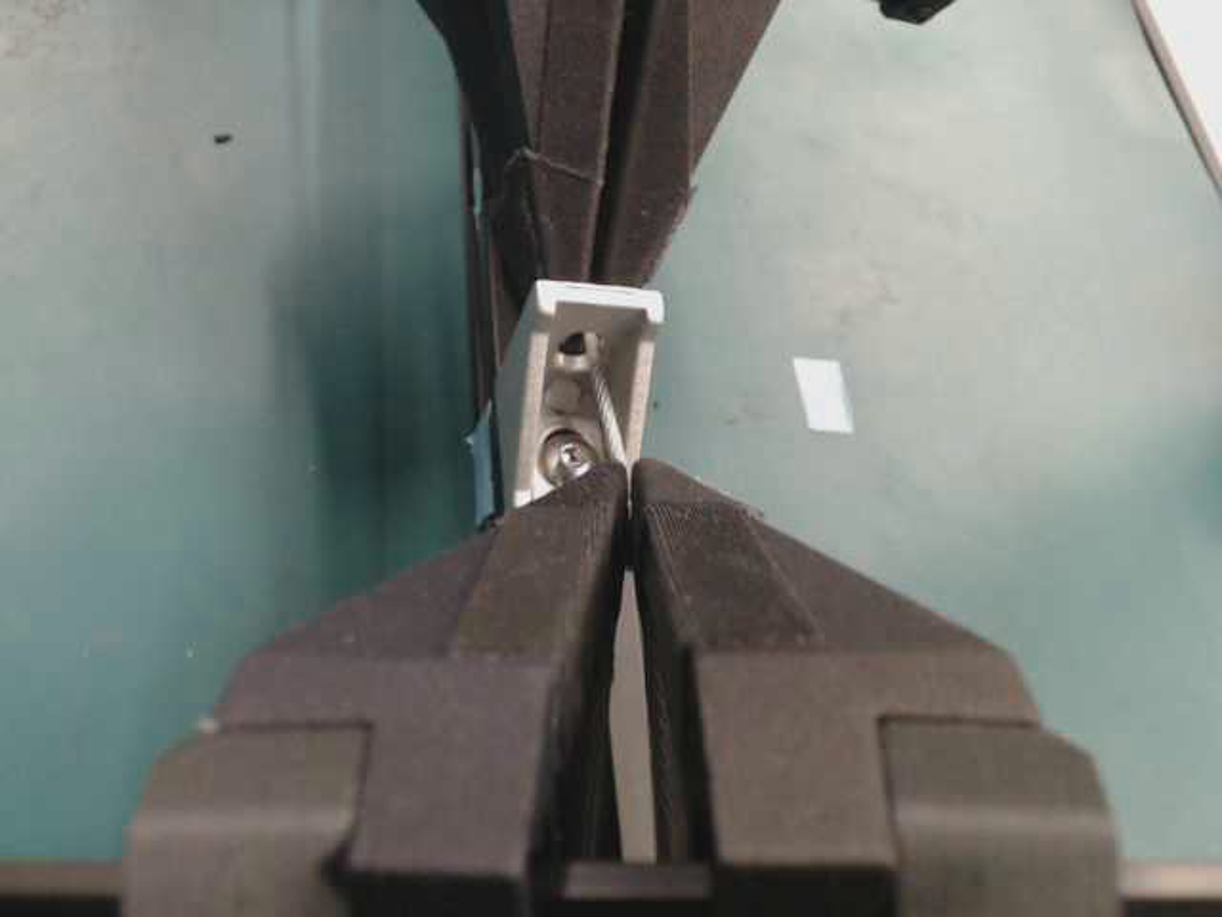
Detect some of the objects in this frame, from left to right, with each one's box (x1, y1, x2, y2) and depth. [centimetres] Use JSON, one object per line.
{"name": "metal screw", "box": [540, 430, 598, 487], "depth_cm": 18.4}
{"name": "white tape piece", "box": [792, 357, 853, 434], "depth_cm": 25.8}

